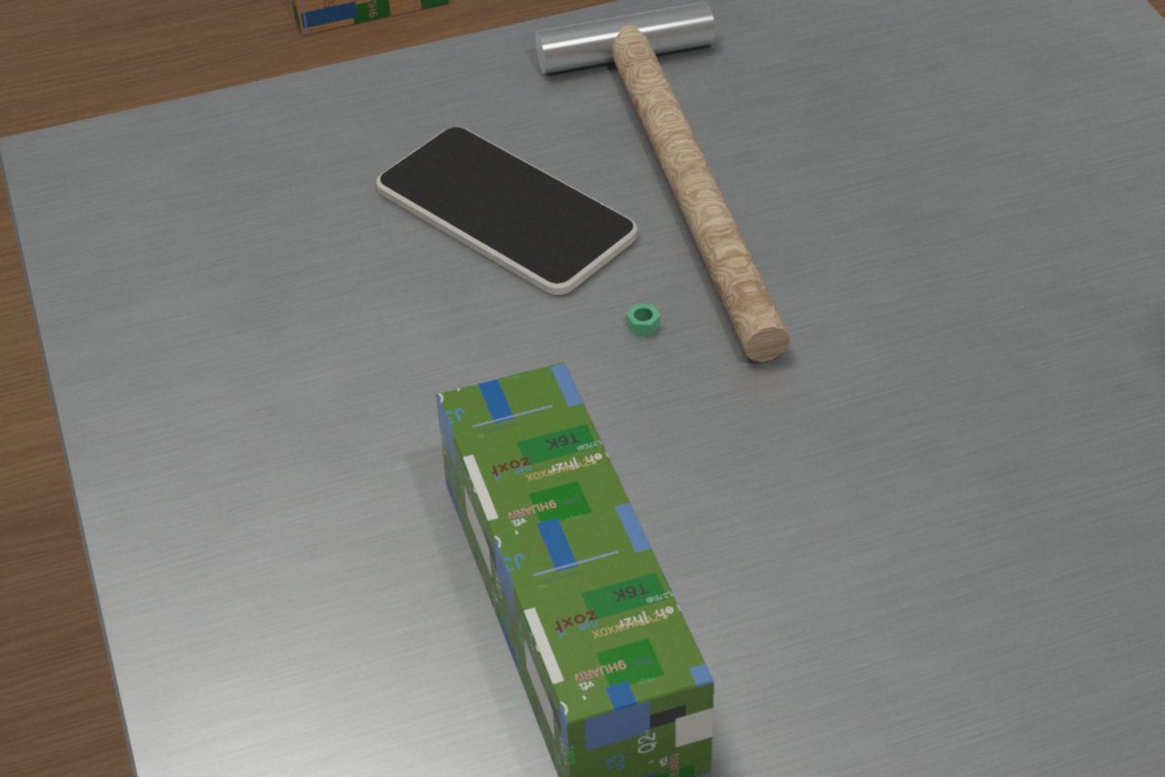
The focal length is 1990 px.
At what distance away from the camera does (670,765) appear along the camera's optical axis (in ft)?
2.868

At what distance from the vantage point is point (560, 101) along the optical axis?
1.233 metres

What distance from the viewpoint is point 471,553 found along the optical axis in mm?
981

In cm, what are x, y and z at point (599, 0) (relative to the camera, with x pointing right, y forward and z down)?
(2.3, 276.9, -54.0)

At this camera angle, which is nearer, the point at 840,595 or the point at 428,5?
the point at 840,595

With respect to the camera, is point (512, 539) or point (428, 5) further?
point (428, 5)

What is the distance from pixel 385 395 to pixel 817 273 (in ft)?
0.830

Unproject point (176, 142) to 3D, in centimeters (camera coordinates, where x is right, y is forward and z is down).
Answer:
(-24.8, 121.5, -15.0)

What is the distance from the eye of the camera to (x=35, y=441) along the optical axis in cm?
220.7

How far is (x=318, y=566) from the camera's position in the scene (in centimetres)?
97.8

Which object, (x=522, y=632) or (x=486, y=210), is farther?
(x=486, y=210)

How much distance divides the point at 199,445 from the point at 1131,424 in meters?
0.483

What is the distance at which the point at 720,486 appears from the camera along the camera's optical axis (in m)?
1.007

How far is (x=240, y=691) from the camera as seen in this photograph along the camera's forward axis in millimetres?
926

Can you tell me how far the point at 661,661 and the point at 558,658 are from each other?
0.144 ft

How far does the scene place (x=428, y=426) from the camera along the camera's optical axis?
1.042 meters

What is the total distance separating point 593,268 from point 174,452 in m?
0.254
